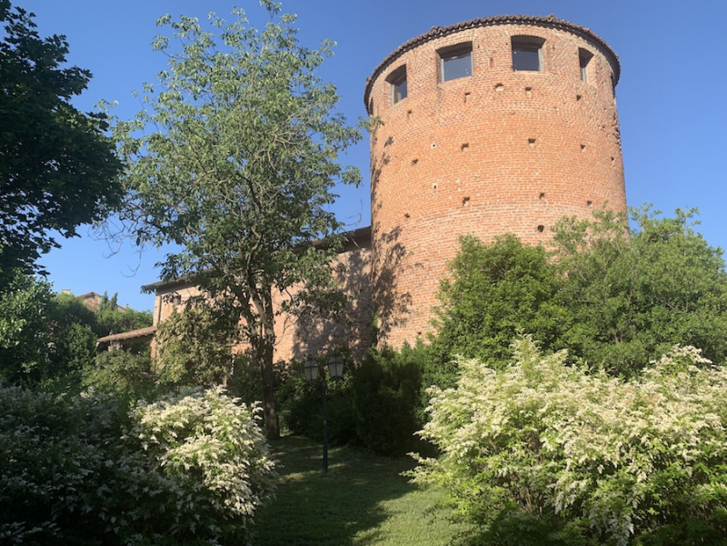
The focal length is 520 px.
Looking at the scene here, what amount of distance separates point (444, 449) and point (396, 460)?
276 inches

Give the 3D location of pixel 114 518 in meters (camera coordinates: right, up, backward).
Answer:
(-2.43, -2.39, -5.06)

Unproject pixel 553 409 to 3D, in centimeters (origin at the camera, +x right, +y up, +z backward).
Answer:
(222, -159, -605)

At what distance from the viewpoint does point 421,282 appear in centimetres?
1514

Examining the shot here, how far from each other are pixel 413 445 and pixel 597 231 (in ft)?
24.1

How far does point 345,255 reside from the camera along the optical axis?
21078mm

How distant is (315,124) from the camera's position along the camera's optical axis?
14156 millimetres

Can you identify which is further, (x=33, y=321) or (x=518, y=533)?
(x=33, y=321)

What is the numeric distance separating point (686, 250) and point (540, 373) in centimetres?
758

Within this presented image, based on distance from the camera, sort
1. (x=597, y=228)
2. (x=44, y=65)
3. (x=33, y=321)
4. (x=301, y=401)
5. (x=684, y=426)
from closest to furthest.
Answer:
(x=684, y=426), (x=44, y=65), (x=597, y=228), (x=301, y=401), (x=33, y=321)

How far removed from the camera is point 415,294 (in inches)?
601

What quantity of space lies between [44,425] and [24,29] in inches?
374

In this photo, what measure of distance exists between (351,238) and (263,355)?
688 centimetres

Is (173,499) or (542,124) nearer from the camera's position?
(173,499)

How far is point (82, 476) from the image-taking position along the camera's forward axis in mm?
5004

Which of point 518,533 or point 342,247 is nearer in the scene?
point 518,533

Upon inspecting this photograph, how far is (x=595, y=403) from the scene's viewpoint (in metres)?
6.18

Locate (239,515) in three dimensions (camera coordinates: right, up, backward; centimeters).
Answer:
(-147, -287, -613)

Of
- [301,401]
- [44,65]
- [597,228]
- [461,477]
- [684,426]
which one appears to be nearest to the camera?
[684,426]

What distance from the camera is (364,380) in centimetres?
1416

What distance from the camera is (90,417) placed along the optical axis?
6086 mm

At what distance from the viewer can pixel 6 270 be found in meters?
10.7

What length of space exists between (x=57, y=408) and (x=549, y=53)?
1586 centimetres
